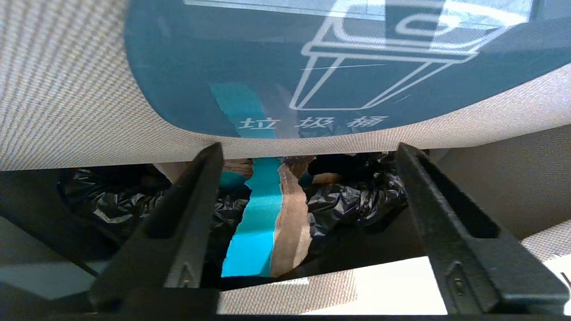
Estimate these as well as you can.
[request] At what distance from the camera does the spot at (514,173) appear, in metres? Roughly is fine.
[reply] The spot at (514,173) sits about 0.23m away.
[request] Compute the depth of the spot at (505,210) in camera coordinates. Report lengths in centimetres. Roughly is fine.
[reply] It's 24cm away.
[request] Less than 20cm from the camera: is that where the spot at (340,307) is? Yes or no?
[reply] Yes
